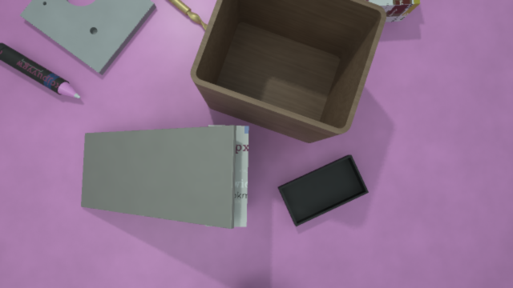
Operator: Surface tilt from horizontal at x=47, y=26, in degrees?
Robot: 0 degrees
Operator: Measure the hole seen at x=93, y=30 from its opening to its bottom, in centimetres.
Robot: 0.6 cm
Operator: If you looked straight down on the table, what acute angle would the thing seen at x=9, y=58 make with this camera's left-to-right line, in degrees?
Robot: 31 degrees
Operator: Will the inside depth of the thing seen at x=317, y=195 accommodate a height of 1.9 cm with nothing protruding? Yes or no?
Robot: no
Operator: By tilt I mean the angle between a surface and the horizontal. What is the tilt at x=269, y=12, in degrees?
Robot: 90 degrees
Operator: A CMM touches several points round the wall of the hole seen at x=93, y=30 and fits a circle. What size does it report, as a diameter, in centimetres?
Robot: 0.9 cm
